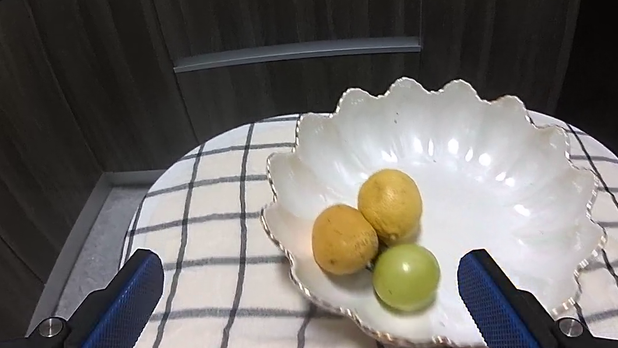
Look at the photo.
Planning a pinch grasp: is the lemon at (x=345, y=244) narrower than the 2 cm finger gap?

No.

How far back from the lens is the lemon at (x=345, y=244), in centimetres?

24.2 cm.

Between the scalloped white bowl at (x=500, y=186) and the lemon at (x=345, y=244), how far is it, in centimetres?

19.0 cm.

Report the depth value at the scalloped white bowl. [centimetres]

32.5 cm.

